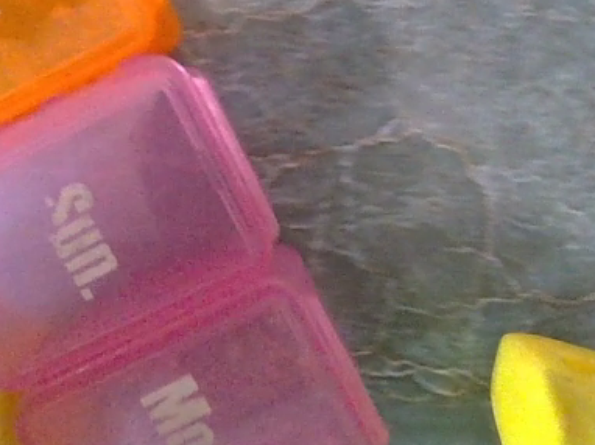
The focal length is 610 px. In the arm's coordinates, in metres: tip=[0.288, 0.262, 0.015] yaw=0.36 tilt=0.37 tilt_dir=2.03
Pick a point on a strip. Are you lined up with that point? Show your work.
Strip: pixel (83, 234)
Spot straight below the gripper: (286, 363)
Offset right in the image ≈ -0.023 m
Offset up in the image ≈ 0.026 m
Image right, in the arm's axes = (cos(yaw), sin(yaw)) = (cos(0.36), sin(0.36)) = (0.936, 0.352)
Image up, in the arm's axes = (-sin(yaw), cos(yaw)) = (-0.352, 0.936)
Move = offset right · image right + offset up · image up = -0.023 · (0.936, 0.352) + 0.026 · (-0.352, 0.936) = (-0.031, 0.016) m
New position = tip + move = (0.288, 0.262) + (-0.031, 0.016) = (0.257, 0.278) m
Length of the move = √((-0.031)² + 0.016²) = 0.035 m
Lined up (within 0.02 m)? 0.035 ≥ 0.02, so no
